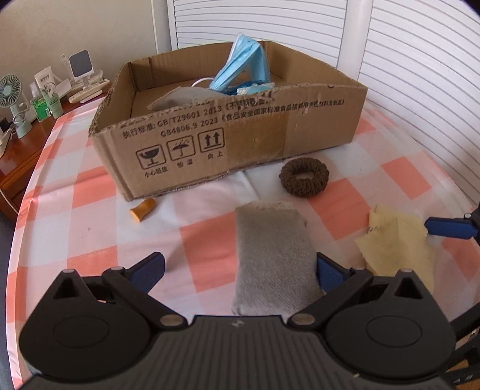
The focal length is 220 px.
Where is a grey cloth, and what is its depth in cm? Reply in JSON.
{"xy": [275, 280], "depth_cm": 12.0}
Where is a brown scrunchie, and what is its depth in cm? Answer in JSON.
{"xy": [299, 187], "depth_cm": 18.4}
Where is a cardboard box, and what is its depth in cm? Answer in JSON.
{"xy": [152, 153], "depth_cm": 15.8}
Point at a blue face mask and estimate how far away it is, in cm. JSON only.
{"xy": [247, 54], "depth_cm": 23.5}
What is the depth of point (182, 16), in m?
0.63
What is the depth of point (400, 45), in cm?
24.7
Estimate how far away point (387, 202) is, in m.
0.19
